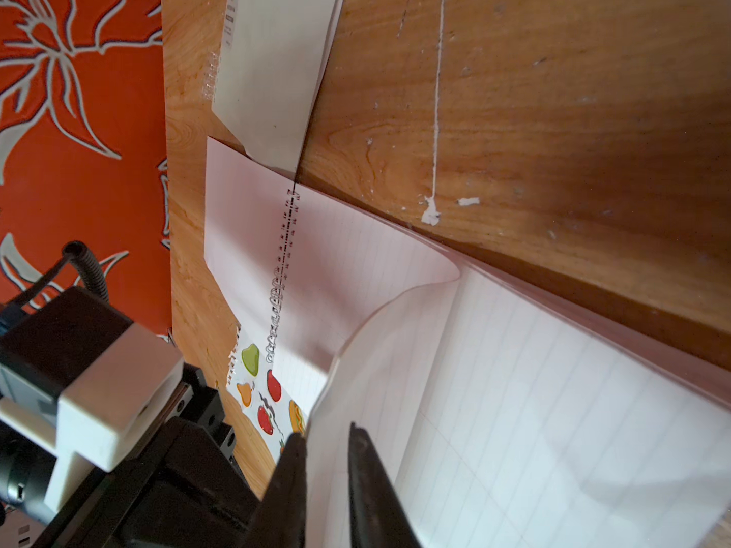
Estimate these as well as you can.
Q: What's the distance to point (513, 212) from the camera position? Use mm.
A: Depth: 145 mm.
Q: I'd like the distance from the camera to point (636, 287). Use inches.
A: Around 4.8 in.
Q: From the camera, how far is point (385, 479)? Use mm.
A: Depth: 79 mm.
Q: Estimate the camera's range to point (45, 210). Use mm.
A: Around 498 mm.
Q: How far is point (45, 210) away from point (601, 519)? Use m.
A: Close to 0.729 m.
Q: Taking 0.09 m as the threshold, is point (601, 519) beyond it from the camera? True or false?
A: true
